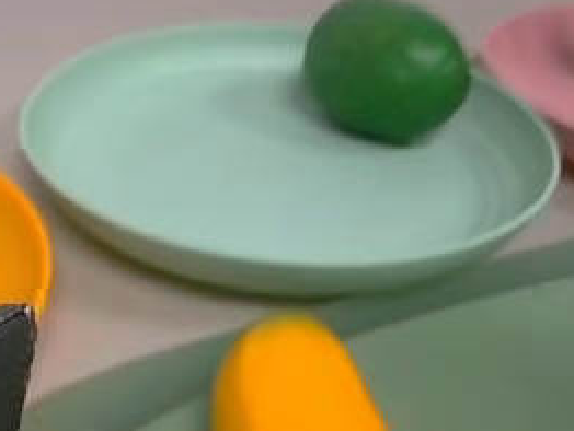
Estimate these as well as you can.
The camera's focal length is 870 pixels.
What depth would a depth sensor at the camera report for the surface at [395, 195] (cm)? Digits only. 32.2
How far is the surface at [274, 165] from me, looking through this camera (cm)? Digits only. 33.3
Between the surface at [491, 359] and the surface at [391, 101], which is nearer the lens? surface at [491, 359]
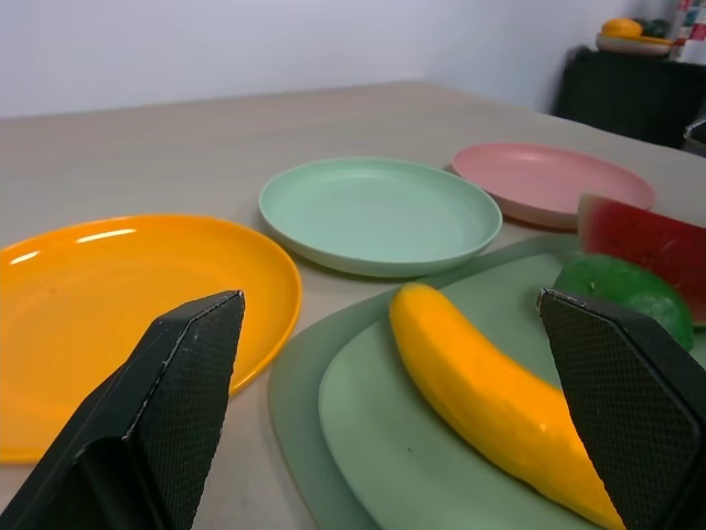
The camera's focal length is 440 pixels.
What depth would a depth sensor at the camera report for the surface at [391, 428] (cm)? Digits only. 18.6
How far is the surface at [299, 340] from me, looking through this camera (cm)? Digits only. 23.5
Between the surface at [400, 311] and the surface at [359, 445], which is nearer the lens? surface at [359, 445]
